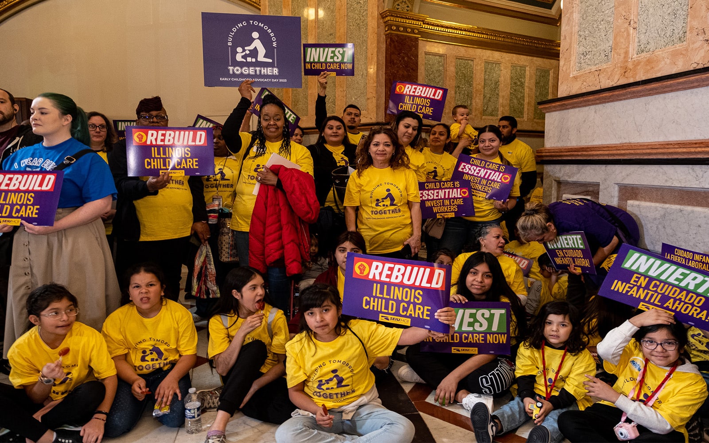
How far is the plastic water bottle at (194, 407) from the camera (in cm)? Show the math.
Opposite edges: (192, 387), (193, 433)
True size ≈ 24.7 cm
Apparent size = sqrt((193 - 192)^2 + (433 - 387)^2) = 46 px
Focal length ≈ 500 px
Distance = focal length * true size / apparent size = 500 * 24.7 / 46 = 268.5 cm
